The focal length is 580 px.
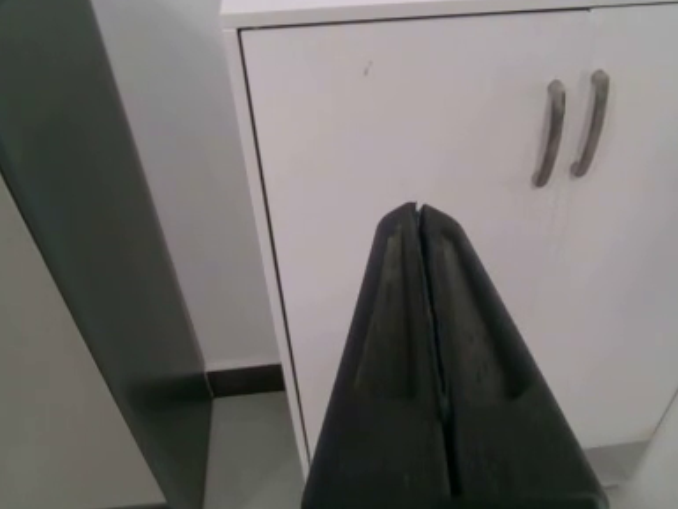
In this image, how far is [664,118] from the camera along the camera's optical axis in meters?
0.514

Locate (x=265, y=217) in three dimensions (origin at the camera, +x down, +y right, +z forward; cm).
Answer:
(-3.5, -7.0, 55.6)

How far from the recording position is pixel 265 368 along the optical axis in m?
1.151

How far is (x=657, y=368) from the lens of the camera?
805 millimetres

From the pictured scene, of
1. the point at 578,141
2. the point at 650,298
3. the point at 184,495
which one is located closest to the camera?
the point at 578,141

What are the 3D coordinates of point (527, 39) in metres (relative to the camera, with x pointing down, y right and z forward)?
(-0.173, 0.152, 0.452)

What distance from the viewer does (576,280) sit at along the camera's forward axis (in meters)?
0.658

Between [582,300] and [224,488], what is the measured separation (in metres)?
0.717

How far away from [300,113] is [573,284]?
0.387 meters

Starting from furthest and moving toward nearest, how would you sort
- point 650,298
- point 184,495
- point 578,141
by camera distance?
point 184,495 > point 650,298 > point 578,141

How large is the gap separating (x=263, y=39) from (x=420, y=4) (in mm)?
122

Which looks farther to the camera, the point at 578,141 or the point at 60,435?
the point at 60,435

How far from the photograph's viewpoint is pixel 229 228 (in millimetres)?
934

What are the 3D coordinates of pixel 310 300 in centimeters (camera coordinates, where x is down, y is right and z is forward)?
(5.1, -3.0, 64.7)

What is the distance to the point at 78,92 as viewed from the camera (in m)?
0.649

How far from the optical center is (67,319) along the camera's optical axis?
624 mm

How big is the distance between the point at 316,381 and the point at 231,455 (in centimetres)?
43.0

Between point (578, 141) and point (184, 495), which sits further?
point (184, 495)

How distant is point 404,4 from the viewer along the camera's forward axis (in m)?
0.429

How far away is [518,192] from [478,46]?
0.537 ft

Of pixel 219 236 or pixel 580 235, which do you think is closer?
pixel 580 235

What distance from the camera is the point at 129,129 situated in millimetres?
802

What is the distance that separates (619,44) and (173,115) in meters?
0.569
